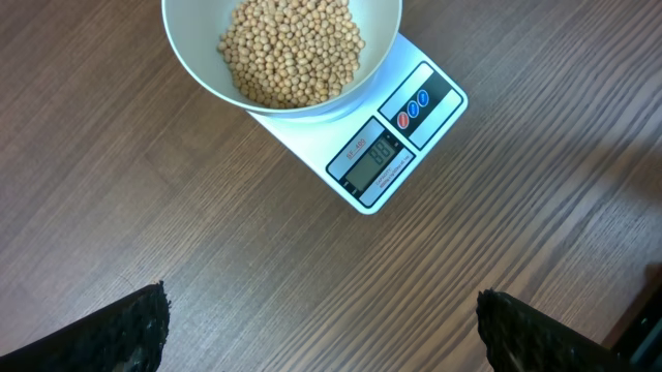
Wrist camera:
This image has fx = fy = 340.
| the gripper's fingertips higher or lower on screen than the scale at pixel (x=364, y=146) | lower |
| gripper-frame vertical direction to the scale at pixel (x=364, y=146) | down |
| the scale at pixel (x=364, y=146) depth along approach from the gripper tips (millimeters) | 220 |
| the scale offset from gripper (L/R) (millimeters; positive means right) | 30 |
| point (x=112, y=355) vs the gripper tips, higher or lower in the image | lower |
